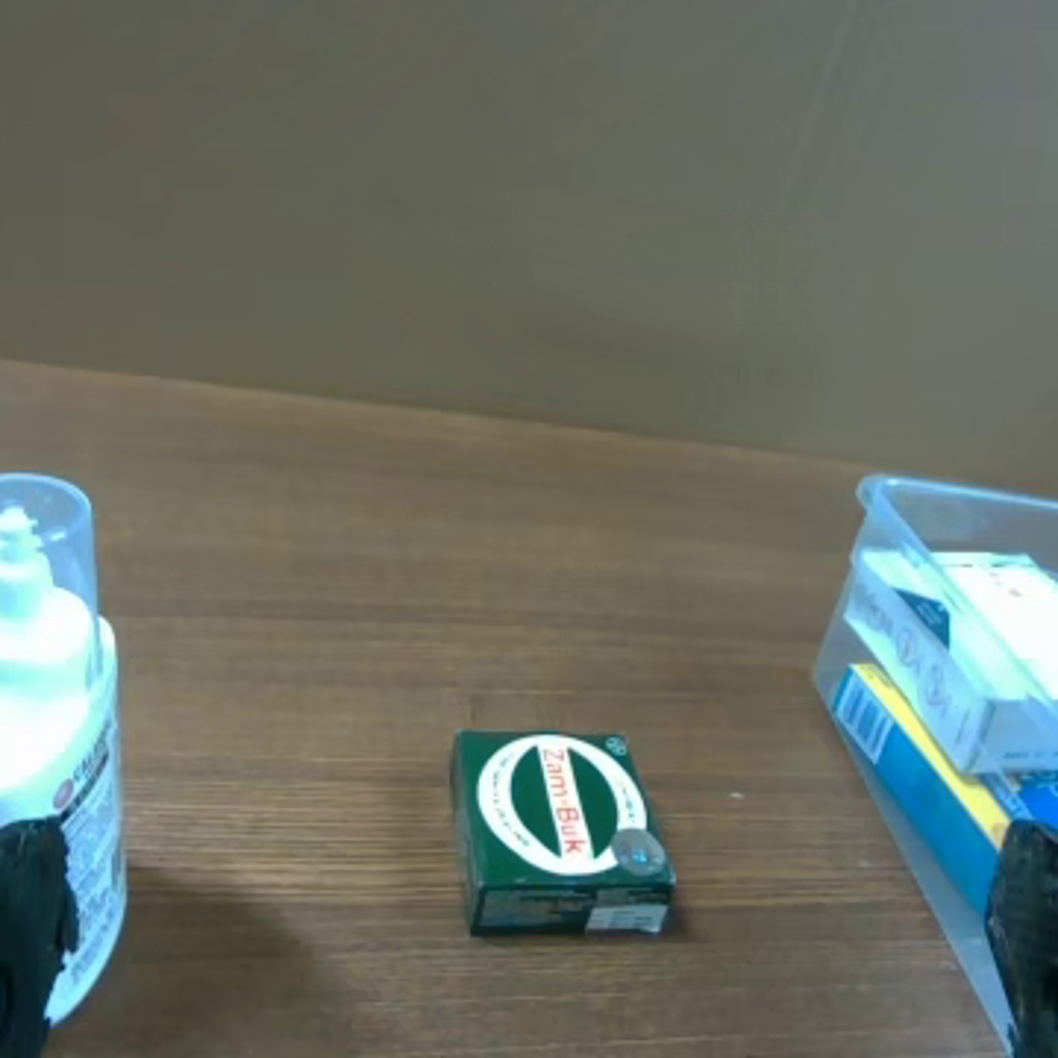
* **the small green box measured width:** 63 mm
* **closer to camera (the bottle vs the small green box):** the bottle
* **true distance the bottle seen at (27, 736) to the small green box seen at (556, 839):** 157 mm
